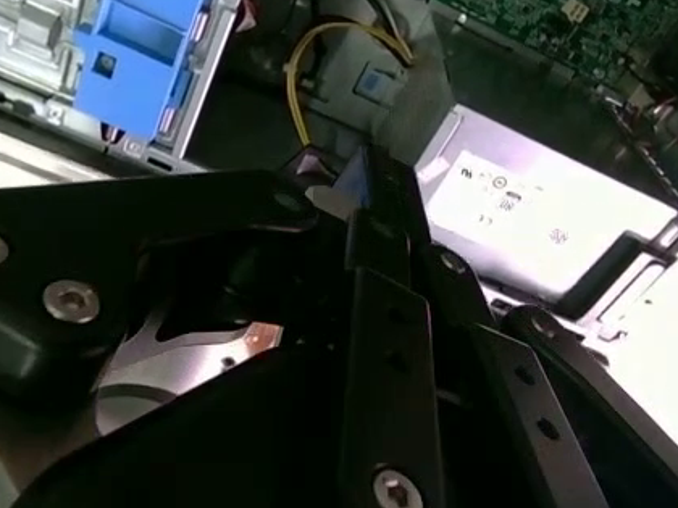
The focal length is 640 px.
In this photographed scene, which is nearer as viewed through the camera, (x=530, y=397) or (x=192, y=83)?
(x=530, y=397)

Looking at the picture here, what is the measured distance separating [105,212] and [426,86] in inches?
11.06

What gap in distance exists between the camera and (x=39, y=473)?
0.07m

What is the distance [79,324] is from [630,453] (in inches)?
3.31

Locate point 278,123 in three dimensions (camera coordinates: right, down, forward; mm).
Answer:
(-40, -86, 415)

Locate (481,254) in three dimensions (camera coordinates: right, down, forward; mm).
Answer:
(75, 0, 339)

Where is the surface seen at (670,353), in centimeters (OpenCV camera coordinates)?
(30.6, 9.2, 59.6)

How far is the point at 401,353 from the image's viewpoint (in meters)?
0.09

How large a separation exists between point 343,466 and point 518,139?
25.8cm

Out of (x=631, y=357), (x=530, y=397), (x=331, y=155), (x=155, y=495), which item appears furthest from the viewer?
(x=631, y=357)

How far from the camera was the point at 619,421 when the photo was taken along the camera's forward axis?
0.346 ft

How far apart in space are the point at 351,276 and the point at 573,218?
0.825 ft

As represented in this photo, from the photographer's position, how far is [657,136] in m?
0.38

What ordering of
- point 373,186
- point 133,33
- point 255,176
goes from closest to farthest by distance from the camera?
point 255,176 < point 373,186 < point 133,33

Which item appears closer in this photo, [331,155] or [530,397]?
[530,397]

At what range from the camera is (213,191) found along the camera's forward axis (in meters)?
0.11

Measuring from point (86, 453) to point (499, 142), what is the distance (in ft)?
0.87

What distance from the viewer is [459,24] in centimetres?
40.9

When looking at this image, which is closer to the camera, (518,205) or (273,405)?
(273,405)

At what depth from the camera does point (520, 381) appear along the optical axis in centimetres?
9.5

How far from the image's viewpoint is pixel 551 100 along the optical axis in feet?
1.23

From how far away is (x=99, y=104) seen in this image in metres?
0.28

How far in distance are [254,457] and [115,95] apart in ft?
0.81
